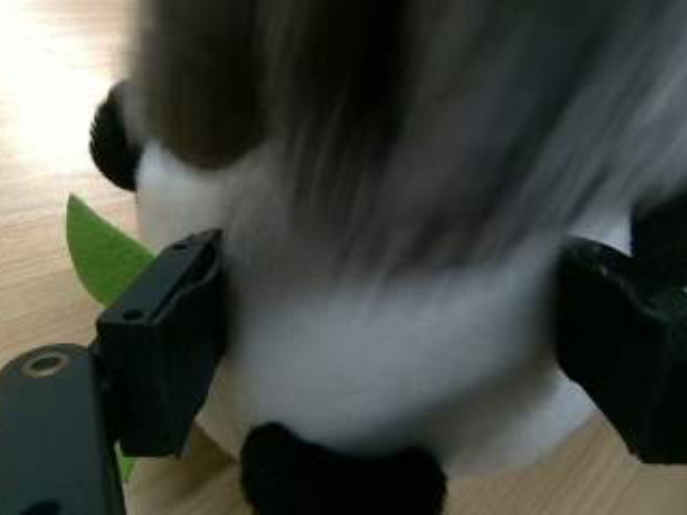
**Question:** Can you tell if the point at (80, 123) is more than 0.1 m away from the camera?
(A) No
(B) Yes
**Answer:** (B) Yes

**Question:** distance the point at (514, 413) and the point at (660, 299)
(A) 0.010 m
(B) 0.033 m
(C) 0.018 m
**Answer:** (B) 0.033 m

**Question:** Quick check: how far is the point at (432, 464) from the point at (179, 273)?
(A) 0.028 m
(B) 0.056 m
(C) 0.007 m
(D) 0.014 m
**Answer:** (B) 0.056 m

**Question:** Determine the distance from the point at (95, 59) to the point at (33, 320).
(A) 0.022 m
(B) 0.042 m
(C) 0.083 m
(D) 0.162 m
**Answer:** (D) 0.162 m

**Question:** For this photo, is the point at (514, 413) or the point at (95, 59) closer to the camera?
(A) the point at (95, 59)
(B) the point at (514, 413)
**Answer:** (B) the point at (514, 413)

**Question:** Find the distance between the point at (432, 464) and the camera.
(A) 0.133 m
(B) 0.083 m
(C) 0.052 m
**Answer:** (B) 0.083 m

